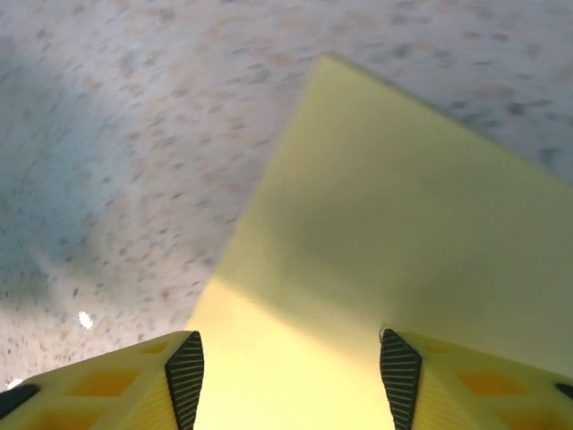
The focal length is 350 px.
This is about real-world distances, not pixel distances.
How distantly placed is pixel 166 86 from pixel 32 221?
8.8cm

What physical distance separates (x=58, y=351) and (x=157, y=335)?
0.201 ft

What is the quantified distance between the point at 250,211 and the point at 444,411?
7.0 centimetres

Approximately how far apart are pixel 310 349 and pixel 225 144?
6.9 centimetres

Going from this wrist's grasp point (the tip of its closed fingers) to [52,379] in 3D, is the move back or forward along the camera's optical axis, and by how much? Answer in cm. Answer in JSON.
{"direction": "back", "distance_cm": 2.8}

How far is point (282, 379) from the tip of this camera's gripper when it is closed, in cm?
3.0

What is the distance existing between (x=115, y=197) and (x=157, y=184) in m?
0.02

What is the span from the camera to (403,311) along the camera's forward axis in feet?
0.32

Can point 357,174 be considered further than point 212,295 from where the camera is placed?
No

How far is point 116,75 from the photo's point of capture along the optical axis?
0.11 m

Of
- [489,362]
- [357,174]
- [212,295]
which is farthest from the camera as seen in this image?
[212,295]

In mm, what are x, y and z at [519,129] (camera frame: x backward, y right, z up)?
(-79, 53, 20)

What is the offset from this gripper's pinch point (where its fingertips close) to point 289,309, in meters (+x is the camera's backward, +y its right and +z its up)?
(-0.017, -0.001, 0.006)

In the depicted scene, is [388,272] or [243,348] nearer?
[388,272]

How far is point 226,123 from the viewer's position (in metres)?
0.10

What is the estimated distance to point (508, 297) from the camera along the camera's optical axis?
8.7 cm

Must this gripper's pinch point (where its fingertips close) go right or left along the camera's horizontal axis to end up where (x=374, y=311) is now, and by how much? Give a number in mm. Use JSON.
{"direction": "right", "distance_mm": 23}

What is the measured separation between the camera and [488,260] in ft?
0.28

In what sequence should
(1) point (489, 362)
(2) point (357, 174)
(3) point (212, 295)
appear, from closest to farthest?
1. (1) point (489, 362)
2. (2) point (357, 174)
3. (3) point (212, 295)

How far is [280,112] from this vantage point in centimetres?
9.7

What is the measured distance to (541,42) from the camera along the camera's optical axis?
7.4 cm

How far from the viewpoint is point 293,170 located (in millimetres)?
100

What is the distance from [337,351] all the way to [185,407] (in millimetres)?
46

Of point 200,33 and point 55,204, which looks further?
point 55,204

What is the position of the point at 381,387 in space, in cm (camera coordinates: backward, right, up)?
(-10.4, 2.8, -5.0)

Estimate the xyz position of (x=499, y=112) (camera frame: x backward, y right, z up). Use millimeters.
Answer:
(-79, 48, 24)

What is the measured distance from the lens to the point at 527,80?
3.00 inches
